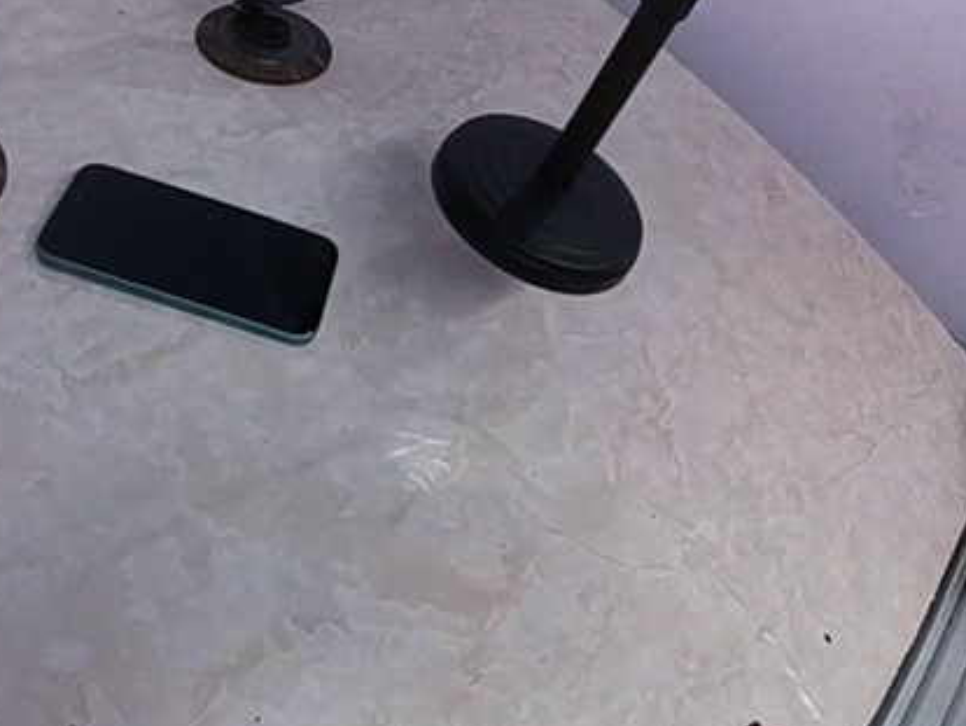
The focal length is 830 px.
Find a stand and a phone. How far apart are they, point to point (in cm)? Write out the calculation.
Stand: at (260, 43), depth ≈ 51.4 cm
Phone: at (155, 241), depth ≈ 39.7 cm
Offset across the image ≈ 16.0 cm
Depth offset = 51.4 − 39.7 = 11.7 cm
Total distance = √(offset across the image² + depth offset²) = √(16.0² + 11.7²) = 19.8 cm
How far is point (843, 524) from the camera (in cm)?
44.3
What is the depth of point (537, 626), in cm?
35.1
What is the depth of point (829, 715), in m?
0.365
